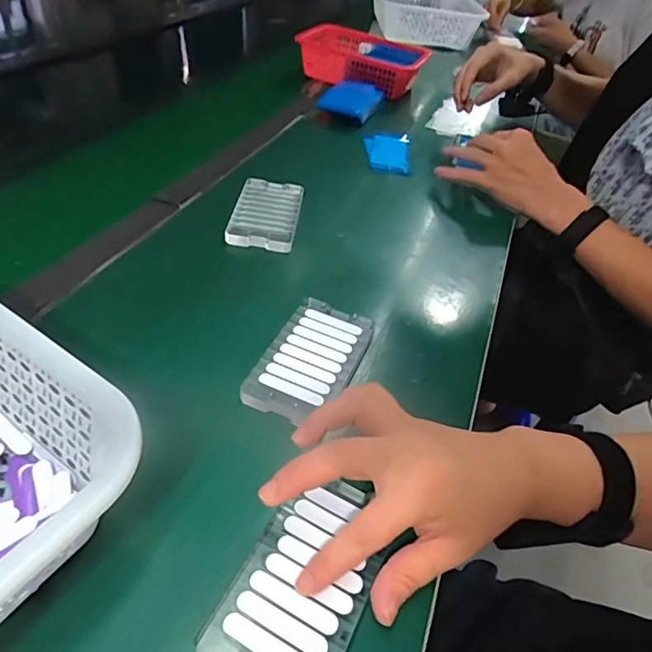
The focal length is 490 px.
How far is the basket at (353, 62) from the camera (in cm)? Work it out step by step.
Endpoints: (295, 39), (420, 70)
True size ≈ 23.9 cm
Size in pixels = √((420 - 295)² + (70 - 39)²) = 129 px
Depth = focal length · true size / size in pixels = 490 · 23.9 / 129 = 90.8 cm
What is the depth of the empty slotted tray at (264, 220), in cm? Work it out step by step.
Endpoints: (232, 210), (297, 221)
True size ≈ 7.2 cm
Size in pixels = √((297 - 232)² + (221 - 210)²) = 66 px
Depth = focal length · true size / size in pixels = 490 · 7.2 / 66 = 53.5 cm
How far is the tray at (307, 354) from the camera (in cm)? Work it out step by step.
Endpoints: (341, 311), (266, 412)
True size ≈ 9.9 cm
Size in pixels = √((341 - 266)² + (412 - 311)²) = 126 px
Depth = focal length · true size / size in pixels = 490 · 9.9 / 126 = 38.5 cm
